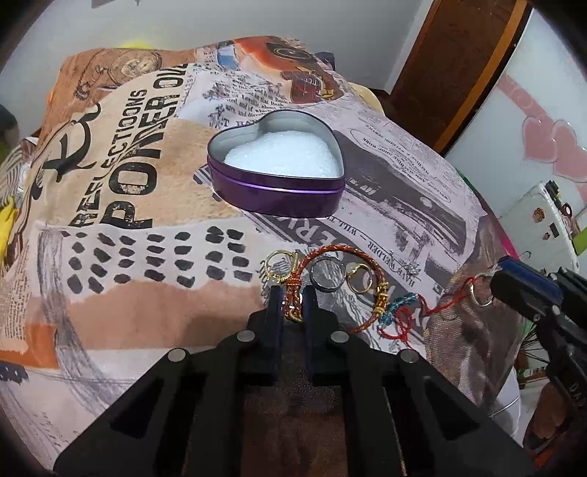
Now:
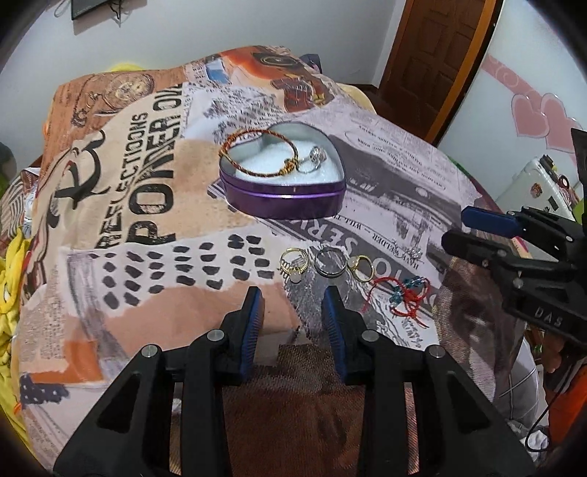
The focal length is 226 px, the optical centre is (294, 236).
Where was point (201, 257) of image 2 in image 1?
[175, 249]
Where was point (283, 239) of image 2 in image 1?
[267, 237]
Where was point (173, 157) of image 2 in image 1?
[163, 136]
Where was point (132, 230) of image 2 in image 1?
[109, 210]
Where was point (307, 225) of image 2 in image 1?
[297, 224]
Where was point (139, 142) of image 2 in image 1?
[133, 119]
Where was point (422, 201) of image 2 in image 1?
[426, 212]
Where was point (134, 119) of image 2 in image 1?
[132, 95]
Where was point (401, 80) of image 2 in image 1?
[414, 89]
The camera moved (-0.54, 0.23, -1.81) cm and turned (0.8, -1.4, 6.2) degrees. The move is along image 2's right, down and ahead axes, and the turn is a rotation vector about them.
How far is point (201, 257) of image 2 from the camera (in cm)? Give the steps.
Match in image 1: (175, 249)
Lens distortion: too large to triangulate
Depth ≈ 14.4 cm
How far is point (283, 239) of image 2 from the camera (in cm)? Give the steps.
Match in image 1: (267, 237)
Lens distortion: small
With the camera's turn undone = (267, 237) rotated by (-0.8, 1.4, -6.2) degrees = (273, 243)
Disparity in x = 273 − 283 = -10 px
Pixels from centre = 273 − 294 = -21 px
Depth = (focal length × move right − pixels from centre × move ahead) ÷ disparity = (226 × (-0.54) − (-21) × (-1.81)) ÷ (-10) = (-122.04 − 38.01) ÷ (-10) = -160.05 ÷ (-10) = 16.0 cm
